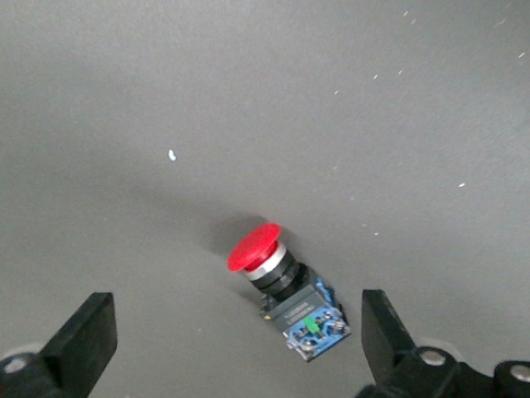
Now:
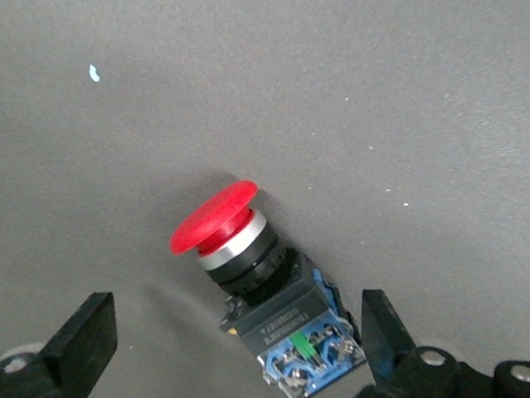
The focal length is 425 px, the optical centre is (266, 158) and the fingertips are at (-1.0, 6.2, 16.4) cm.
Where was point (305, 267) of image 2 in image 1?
[311, 276]
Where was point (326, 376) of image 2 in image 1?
[326, 343]
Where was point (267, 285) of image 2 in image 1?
[288, 289]
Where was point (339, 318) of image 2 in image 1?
[332, 308]
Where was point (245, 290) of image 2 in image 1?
[274, 292]
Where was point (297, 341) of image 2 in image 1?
[307, 323]
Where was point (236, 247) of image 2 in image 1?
[269, 266]
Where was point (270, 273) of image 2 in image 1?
[289, 281]
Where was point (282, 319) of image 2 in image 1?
[298, 309]
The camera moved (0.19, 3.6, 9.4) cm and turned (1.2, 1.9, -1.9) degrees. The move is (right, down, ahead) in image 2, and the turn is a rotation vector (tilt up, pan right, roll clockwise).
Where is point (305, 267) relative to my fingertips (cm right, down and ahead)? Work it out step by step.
Same point in image 1: (311, 276)
Lens distortion: small, but there's too little parallax to triangulate reliably
Depth by eye ~ 16.0 cm
Right of the camera = (x - centre x) * depth / focal length = (305 - 266) * 16.0 / 425 = 1.5 cm
Down from the camera = (y - centre y) * depth / focal length = (267 - 158) * 16.0 / 425 = 4.1 cm
From the fingertips = (right, down, depth) - fingertips = (1.5, 4.1, 16.0) - (-1.0, 6.2, 16.4) = (2.5, -2.1, -0.4) cm
Between the fingers? no
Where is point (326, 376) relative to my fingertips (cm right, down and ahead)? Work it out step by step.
Same point in image 1: (326, 343)
Lens distortion: small
Without the rotation = (326, 343) rotated by (-1.2, -1.9, 1.9) degrees = (306, 355)
Parallax in y = 355 - 376 = -21 px
Pixels from centre = 355 - 158 = 197 px
Depth = (focal length * move down - pixels from centre * move ahead) / parallax = (425 * 3.6 - 197 * 9.4) / (-21) = (1530 - 1851.8) / (-21) = -321.8 / (-21) = 15.3 cm
Right of the camera = (x - centre x) * depth / focal length = (326 - 266) * 15.3 / 425 = 2.2 cm
Down from the camera = (y - centre y) * depth / focal length = (376 - 158) * 15.3 / 425 = 7.8 cm
From the fingertips = (right, down, depth) - fingertips = (2.2, 7.8, 15.3) - (-1.0, 6.2, 16.4) = (3.2, 1.6, -1.1) cm
Between the fingers? maybe
